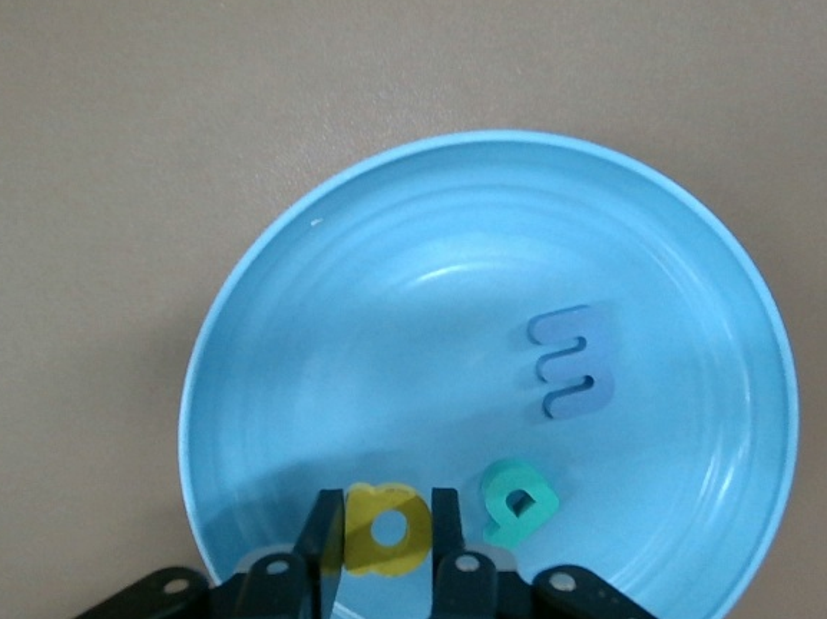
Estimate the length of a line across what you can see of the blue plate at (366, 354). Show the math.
True size ≈ 19.0 cm
Edges: (201, 333), (797, 410)
Apparent size = √((797 − 201)² + (410 − 333)²) = 601 px
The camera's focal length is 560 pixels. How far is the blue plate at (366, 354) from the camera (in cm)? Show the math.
Depth = focal length × true size ÷ apparent size = 560 × 19.0 ÷ 601 = 17.7 cm
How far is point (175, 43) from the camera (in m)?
0.177
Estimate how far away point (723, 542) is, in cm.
19.1
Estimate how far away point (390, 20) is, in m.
0.181
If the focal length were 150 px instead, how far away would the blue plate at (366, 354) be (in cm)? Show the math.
Depth = focal length × true size ÷ apparent size = 150 × 19.0 ÷ 601 = 4.7 cm
